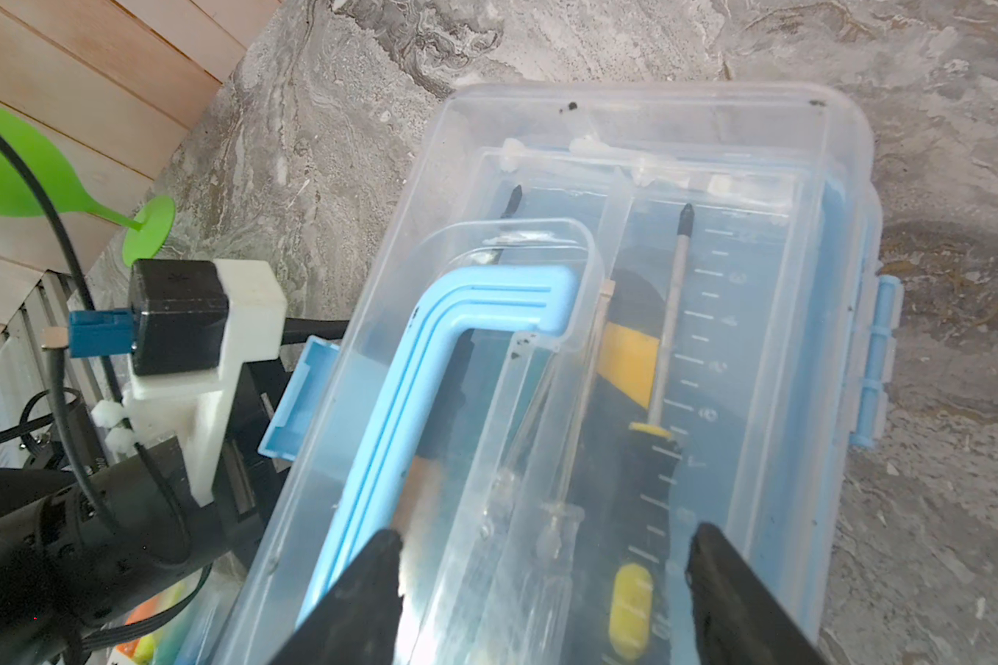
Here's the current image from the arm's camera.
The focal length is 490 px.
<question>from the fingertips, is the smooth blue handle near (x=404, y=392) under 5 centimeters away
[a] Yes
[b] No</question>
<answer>b</answer>
